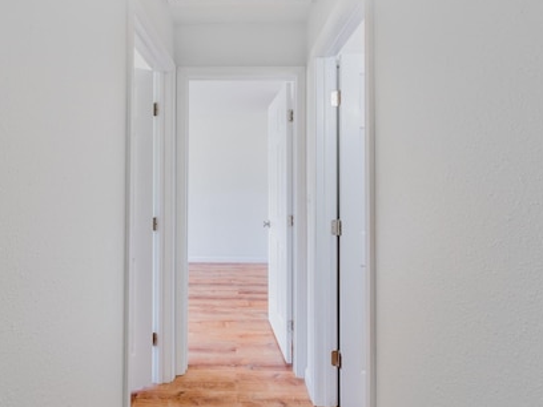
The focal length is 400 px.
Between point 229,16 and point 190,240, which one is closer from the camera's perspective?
point 229,16

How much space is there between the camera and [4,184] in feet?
2.42

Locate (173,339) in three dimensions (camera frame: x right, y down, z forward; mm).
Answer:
(-608, 832, 2468)

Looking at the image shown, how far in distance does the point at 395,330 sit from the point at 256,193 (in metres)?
5.17

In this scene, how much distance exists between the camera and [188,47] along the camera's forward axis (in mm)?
2436

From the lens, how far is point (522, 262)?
66 centimetres

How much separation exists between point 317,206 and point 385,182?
994mm

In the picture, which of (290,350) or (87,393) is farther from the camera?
(290,350)

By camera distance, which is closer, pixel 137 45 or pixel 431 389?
pixel 431 389

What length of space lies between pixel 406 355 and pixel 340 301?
44.9 inches

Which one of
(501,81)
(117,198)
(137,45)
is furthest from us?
(137,45)

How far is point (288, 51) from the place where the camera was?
2.51 metres

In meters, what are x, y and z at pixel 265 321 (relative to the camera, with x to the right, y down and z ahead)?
(-0.07, 1.04, 3.64)

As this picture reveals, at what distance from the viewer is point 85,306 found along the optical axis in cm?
114

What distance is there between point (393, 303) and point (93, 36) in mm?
1172

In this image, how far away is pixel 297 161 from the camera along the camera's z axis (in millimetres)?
2549

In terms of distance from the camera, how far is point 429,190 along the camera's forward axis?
3.10 feet

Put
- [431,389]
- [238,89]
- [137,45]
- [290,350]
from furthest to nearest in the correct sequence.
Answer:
1. [238,89]
2. [290,350]
3. [137,45]
4. [431,389]

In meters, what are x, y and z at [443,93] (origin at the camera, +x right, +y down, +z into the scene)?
(0.36, -0.23, 0.87)

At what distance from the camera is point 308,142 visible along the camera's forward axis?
2.44 meters

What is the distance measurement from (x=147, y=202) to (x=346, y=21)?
4.69 feet

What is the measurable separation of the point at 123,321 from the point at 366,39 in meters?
1.29

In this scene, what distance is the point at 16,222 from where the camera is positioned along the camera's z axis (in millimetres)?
783
